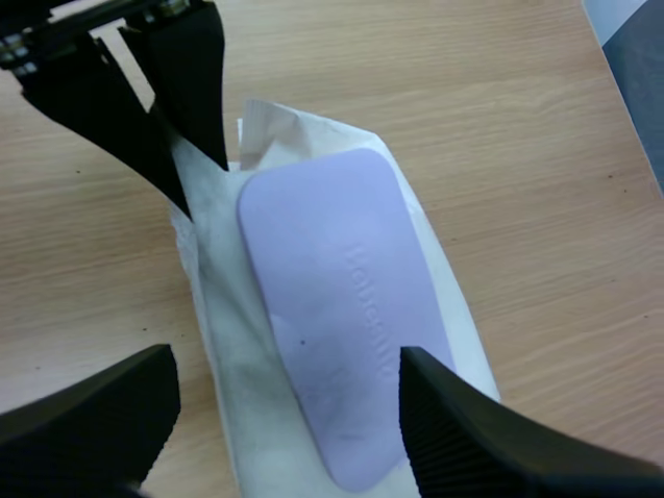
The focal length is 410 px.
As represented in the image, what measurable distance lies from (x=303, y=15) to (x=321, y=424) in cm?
25.8

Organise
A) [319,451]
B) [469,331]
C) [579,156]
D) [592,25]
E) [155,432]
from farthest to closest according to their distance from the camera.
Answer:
[592,25] → [579,156] → [469,331] → [319,451] → [155,432]

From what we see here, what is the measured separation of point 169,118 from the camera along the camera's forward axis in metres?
0.130

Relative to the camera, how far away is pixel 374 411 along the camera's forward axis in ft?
0.444

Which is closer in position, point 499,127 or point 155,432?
point 155,432

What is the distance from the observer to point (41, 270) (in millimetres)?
200

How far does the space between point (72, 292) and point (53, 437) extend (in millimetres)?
158

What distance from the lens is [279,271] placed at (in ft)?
0.421

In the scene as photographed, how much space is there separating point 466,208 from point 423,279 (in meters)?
0.122

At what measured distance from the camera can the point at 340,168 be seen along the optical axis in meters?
0.149

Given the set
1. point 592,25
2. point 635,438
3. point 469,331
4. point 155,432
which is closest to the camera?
point 155,432

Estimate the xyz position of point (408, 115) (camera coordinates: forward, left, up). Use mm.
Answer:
(272, -51, 90)

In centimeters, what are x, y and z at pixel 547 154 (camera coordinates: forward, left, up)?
(29.1, -15.7, 6.8)

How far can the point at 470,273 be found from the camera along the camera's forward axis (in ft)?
0.837

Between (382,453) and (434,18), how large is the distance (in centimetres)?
29.4

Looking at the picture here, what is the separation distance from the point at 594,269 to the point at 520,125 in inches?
4.50

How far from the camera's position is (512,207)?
27.3 cm

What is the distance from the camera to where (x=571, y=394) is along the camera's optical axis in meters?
0.252

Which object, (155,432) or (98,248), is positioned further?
(98,248)

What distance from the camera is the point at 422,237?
0.557 feet

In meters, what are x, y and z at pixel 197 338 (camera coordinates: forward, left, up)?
(0.208, 0.069, -0.046)

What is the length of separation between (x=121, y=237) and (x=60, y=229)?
2.9cm

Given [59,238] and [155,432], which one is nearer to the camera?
[155,432]
